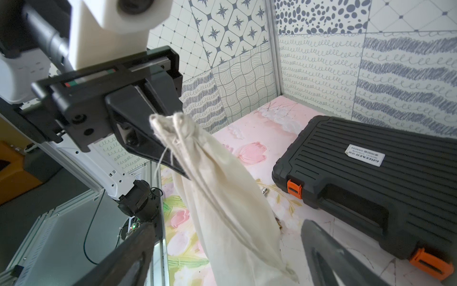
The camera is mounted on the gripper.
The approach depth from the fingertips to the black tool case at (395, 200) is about 16 centimeters.
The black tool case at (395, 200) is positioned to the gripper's right.
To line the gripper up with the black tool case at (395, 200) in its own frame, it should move 32 centimeters right and 14 centimeters down.
